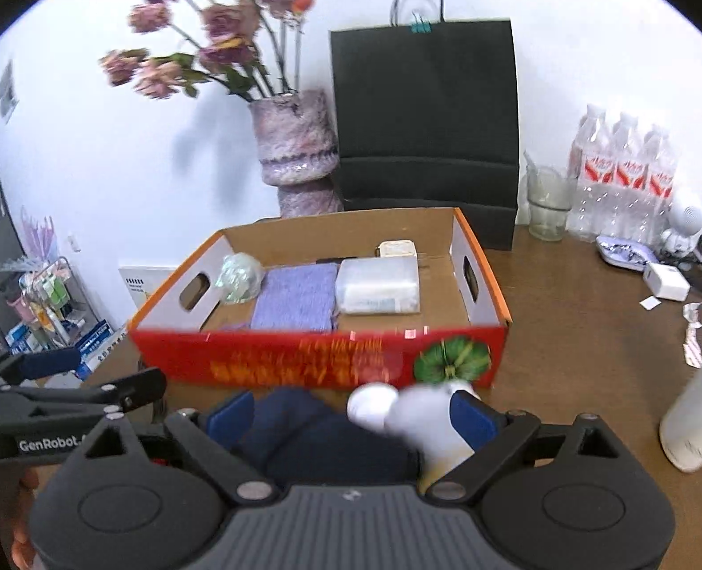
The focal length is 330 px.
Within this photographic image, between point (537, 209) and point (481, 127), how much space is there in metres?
0.16

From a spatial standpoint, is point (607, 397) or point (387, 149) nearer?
point (607, 397)

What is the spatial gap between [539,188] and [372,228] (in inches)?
10.89

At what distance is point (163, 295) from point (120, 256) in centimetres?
92.7

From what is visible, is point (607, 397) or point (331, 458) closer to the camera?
point (331, 458)

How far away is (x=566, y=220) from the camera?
0.44 meters

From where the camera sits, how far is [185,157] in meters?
0.67

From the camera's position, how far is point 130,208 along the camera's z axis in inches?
32.58

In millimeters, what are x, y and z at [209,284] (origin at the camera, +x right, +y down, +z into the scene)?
(-177, -3, 388)

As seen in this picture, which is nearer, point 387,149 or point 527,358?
point 527,358

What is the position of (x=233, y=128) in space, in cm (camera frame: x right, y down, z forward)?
(-24.0, -32.7, 59.9)

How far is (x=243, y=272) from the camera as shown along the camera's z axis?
38.3 cm

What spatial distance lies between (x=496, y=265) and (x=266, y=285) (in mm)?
298

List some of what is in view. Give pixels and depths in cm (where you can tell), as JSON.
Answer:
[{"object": "clear plastic case", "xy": [379, 284]}, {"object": "white bottle", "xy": [686, 431]}, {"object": "glass cup", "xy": [548, 204]}, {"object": "black paper bag", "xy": [426, 120], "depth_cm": 39.5}, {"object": "shiny ball", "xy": [239, 273], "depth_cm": 38.3}, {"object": "purple cloth", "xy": [297, 302], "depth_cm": 36.7}]

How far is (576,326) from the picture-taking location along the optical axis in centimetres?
28.5

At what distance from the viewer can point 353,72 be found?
0.39 metres

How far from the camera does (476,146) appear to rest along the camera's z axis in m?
0.38

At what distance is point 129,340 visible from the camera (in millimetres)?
369
